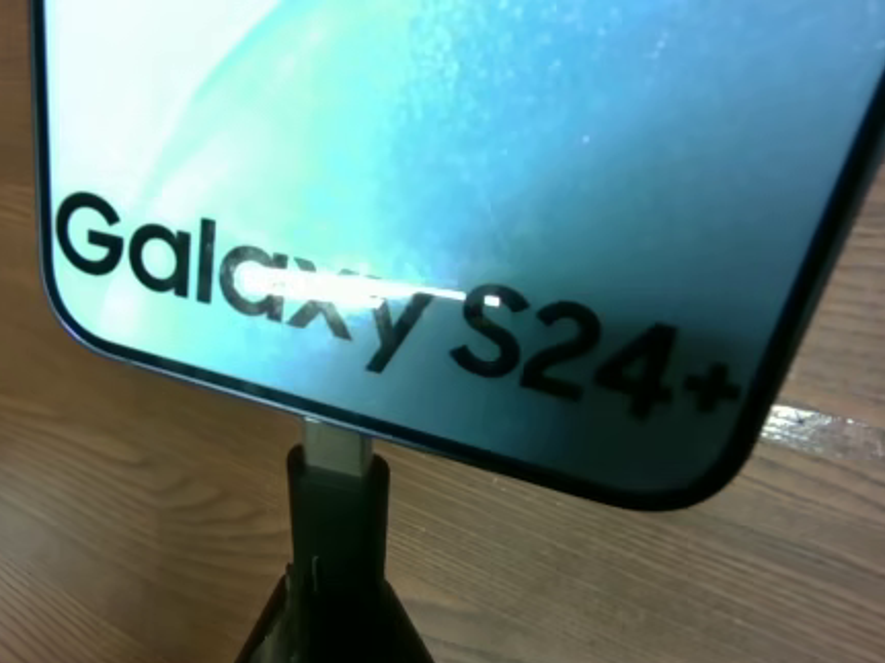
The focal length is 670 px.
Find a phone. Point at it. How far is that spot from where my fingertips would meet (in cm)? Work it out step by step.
Where the fingertips would meet: pixel (352, 611), depth ~ 9.5 cm
Phone: pixel (452, 222), depth ~ 5.8 cm
Ahead = object depth - fingertip depth = 5.8 - 9.5 = -3.7 cm
Right of the fingertips ~ 0.9 cm
Down from the fingertips ~ -4.7 cm
Straight-line distance = sqrt(ahead**2 + right**2 + down**2) = sqrt((-3.7)**2 + 0.9**2 + (-4.7)**2) = 6.0 cm
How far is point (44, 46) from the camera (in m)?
0.069
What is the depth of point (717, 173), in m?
0.051
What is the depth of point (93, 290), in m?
0.075
